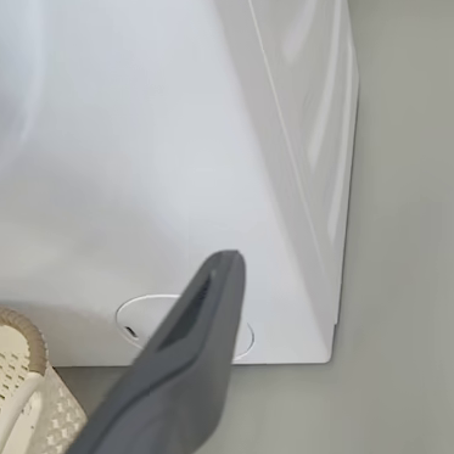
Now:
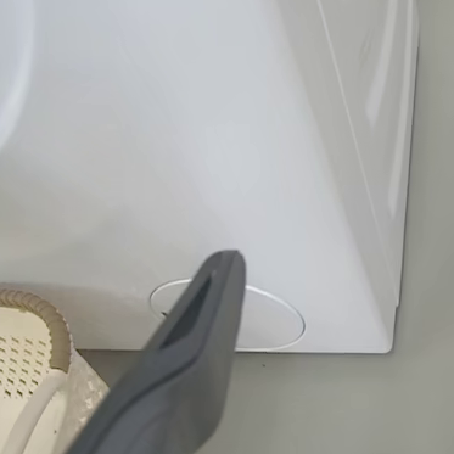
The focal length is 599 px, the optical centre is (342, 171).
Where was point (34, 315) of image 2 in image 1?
[13, 329]
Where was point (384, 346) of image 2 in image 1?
[324, 358]
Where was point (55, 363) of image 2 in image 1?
[33, 369]
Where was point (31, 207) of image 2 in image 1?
[17, 230]
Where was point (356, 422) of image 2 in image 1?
[297, 424]
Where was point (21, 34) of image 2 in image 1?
[29, 86]
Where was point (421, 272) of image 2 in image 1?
[357, 293]
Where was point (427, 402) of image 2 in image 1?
[359, 404]
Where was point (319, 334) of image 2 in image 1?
[266, 345]
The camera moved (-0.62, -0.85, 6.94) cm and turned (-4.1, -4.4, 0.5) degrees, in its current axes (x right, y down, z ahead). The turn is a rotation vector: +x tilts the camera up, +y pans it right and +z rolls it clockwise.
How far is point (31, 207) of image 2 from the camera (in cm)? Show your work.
In image 1: (17, 230)
Lens distortion: small
Without the rotation = (17, 230) rotated by (4.1, 4.4, -0.5) degrees = (76, 188)
Parallax in x = 76 - 31 = 45 px
Pixels from centre = 76 - 342 = -266 px
Depth = (focal length × move right - pixels from centre × move ahead) / parallax = (599 × (-0.62) - (-266) × 6.94) / 45 = (-371.38 - (-1846.04)) / 45 = 1474.66 / 45 = 32.8 cm
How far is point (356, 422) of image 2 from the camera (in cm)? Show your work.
In image 1: (297, 424)
Lens distortion: small
Without the rotation = (297, 424) rotated by (4.1, 4.4, -0.5) degrees = (346, 374)
Parallax in y = 374 - 422 = -48 px
Pixels from centre = 374 - 171 = 203 px
Depth = (focal length × move down - pixels from centre × move ahead) / parallax = (599 × (-0.85) - 203 × 6.94) / (-48) = (-509.15 - 1408.82) / (-48) = -1917.97 / (-48) = 40.0 cm
